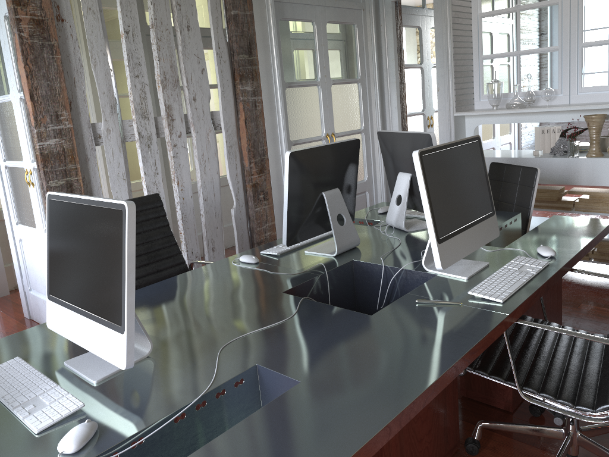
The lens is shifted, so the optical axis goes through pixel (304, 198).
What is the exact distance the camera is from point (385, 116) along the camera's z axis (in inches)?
179

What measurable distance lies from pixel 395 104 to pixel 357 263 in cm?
255

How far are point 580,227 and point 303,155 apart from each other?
51.8 inches

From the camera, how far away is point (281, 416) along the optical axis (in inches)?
46.2

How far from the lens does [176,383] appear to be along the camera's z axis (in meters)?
1.36

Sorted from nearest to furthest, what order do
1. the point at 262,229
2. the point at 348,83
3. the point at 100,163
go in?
the point at 262,229 → the point at 348,83 → the point at 100,163

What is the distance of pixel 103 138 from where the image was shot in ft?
9.01

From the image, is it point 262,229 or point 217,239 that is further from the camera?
point 262,229

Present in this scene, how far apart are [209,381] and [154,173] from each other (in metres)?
1.85

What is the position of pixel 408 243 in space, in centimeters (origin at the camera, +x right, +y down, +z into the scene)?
(47, 20, 239)

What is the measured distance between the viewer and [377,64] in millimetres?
4378

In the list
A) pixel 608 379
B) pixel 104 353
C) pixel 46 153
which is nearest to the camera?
pixel 104 353

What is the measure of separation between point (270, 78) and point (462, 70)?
1615mm

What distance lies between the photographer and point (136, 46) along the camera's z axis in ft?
9.36

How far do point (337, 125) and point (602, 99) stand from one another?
1.90m

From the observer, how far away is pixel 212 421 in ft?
4.32

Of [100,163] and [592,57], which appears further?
[100,163]

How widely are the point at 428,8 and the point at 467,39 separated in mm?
1046

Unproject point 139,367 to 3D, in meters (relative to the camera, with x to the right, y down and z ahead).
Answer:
(-0.46, 0.47, 1.46)

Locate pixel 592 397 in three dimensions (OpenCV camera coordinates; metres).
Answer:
(0.90, 0.62, 1.64)

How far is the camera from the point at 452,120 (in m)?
4.14

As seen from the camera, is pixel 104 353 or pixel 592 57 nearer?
pixel 104 353

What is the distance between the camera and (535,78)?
4.01 m
